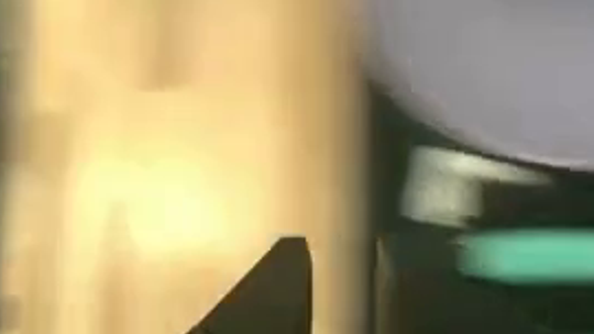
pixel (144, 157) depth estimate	49 cm
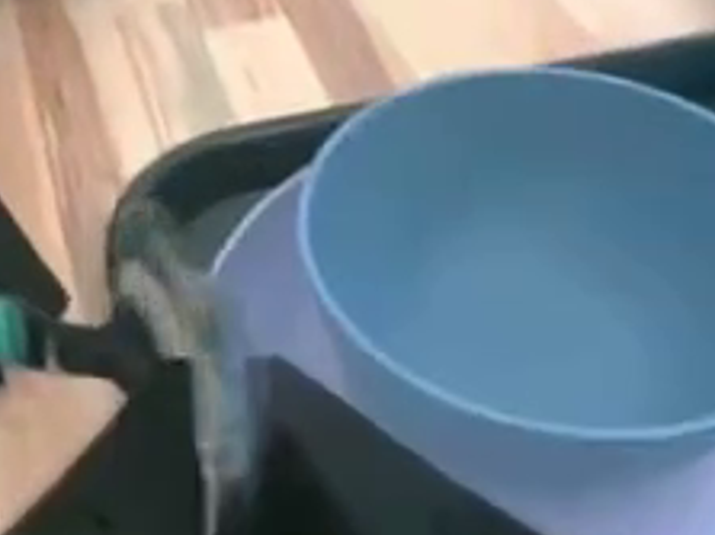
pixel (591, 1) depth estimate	54 cm
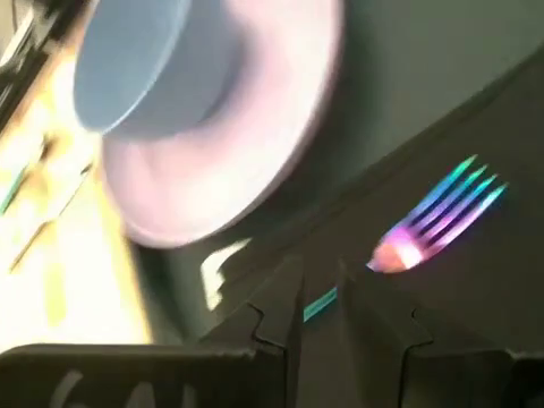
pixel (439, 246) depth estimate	17 cm
